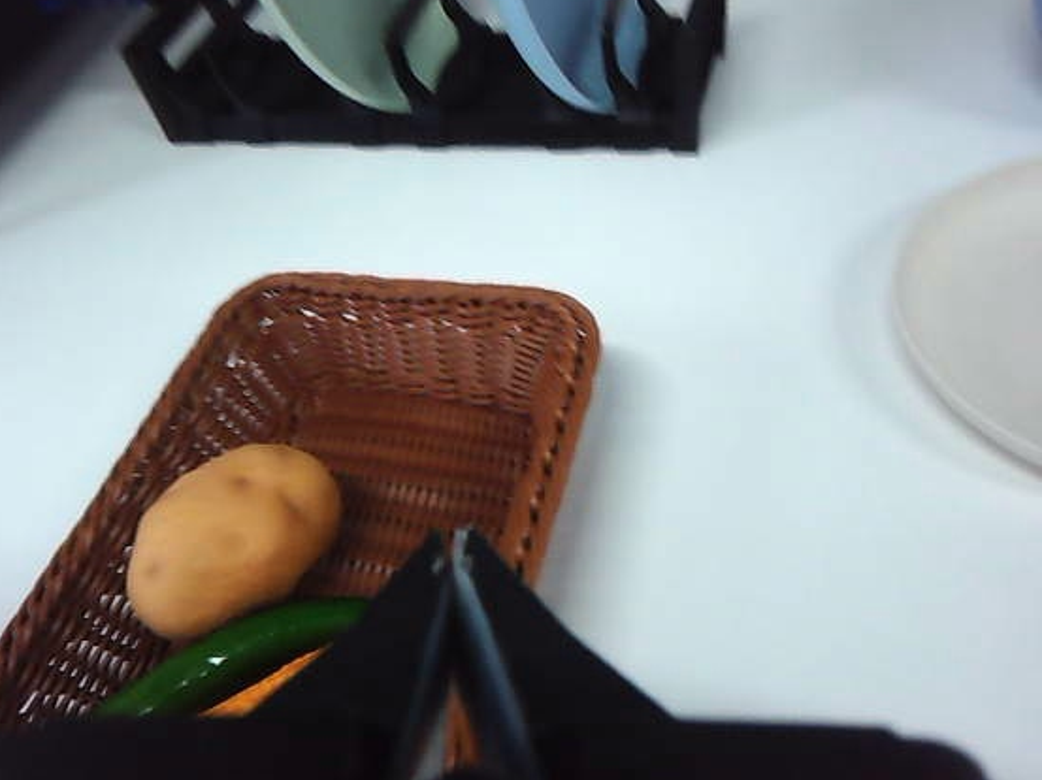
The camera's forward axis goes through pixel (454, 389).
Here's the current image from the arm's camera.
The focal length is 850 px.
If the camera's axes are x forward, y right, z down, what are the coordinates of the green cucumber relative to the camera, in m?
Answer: (0.334, -0.082, 0.103)
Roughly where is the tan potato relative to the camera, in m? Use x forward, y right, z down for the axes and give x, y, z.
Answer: (0.336, -0.090, 0.060)
